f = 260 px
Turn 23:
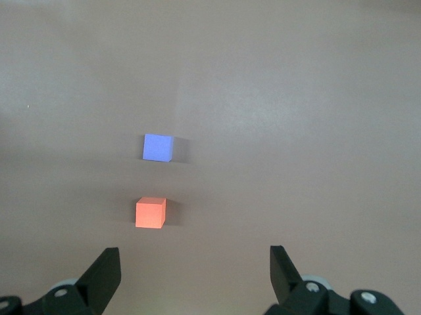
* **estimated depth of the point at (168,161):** 60.5 cm
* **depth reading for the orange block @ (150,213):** 61.6 cm
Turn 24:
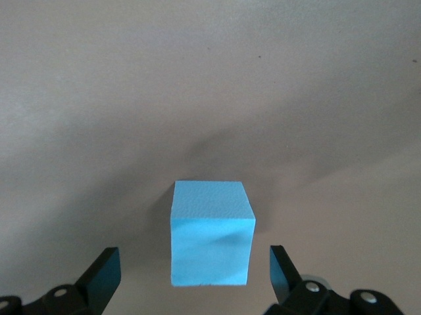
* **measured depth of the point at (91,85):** 19.1 cm
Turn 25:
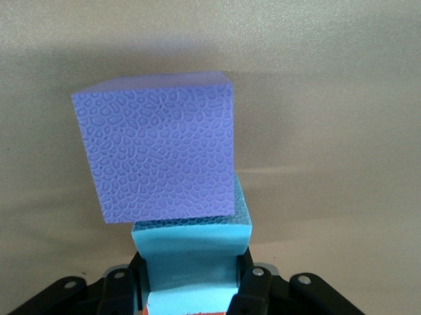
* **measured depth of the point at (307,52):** 14.7 cm
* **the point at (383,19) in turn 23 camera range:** 62.2 cm
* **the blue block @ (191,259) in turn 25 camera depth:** 13.1 cm
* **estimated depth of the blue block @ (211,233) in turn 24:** 16.5 cm
